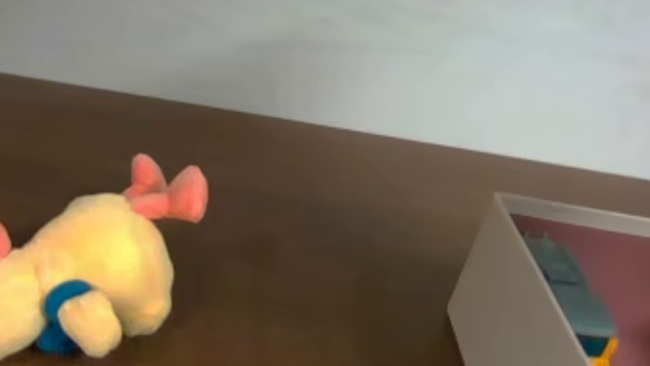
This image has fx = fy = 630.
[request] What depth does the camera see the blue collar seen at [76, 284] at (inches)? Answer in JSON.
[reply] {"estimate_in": 11.6}
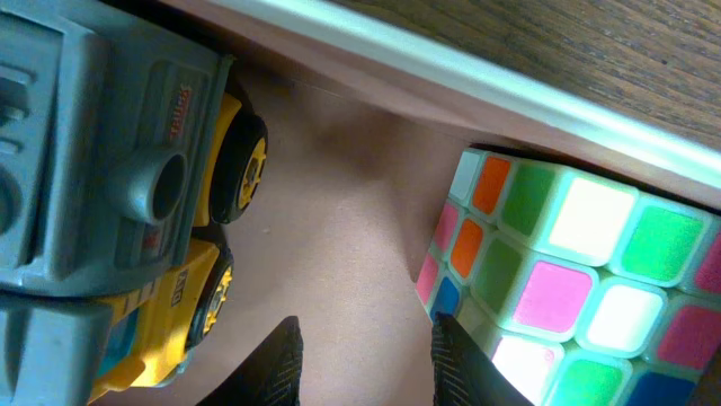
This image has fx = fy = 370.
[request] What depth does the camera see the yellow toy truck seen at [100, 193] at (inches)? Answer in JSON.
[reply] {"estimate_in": 2.4}
